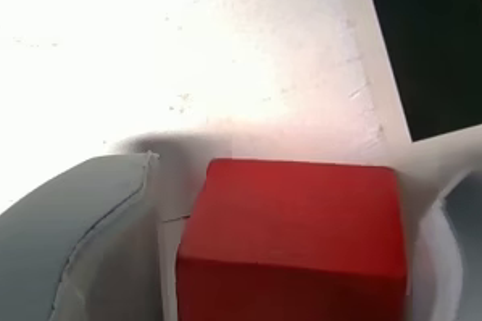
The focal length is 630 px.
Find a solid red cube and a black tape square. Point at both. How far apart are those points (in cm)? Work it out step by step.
Solid red cube: at (294, 283), depth: about 11.1 cm
Black tape square: at (447, 47), depth: about 12.0 cm
Difference in the image plane: about 5.4 cm
Depth difference = 12.0 - 11.1 = 0.9 cm
Distance = sqrt(difference in the image plane^2 + depth difference^2) = sqrt(5.4^2 + 0.9^2) = 5.5 cm
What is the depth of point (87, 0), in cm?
13.2
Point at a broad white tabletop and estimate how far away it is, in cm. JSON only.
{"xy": [8, 25], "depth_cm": 13.9}
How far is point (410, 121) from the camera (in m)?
0.129
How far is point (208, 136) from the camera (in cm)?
14.2
